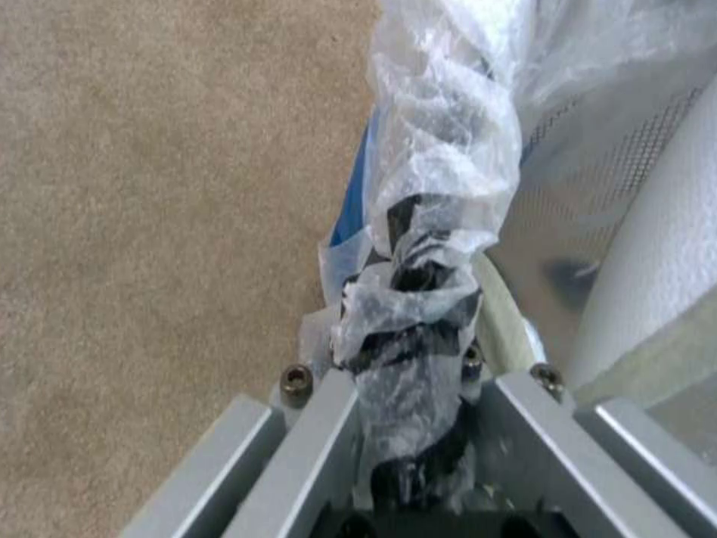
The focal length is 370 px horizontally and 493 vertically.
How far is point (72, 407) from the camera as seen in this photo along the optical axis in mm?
289

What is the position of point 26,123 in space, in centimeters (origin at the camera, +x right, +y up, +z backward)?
(-29.8, 9.7, -32.7)

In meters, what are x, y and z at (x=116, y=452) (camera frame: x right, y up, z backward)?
(-0.194, -0.110, -0.291)

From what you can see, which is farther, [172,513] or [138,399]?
[138,399]

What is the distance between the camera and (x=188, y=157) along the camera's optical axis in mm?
368

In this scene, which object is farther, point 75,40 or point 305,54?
point 305,54

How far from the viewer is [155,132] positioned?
0.36 meters

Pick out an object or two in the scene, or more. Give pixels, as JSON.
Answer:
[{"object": "crinkled liner", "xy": [429, 301]}]

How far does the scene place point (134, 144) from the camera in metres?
0.35

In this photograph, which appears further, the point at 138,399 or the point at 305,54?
the point at 305,54

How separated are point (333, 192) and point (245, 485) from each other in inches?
13.88

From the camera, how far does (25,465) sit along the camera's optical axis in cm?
27.1

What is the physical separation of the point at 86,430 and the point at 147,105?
0.23m

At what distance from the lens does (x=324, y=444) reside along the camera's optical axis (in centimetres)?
7.5

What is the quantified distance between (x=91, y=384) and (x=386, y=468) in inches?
11.96

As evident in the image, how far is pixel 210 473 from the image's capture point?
6.9 cm

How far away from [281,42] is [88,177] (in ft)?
0.76

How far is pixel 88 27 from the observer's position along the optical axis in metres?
0.37
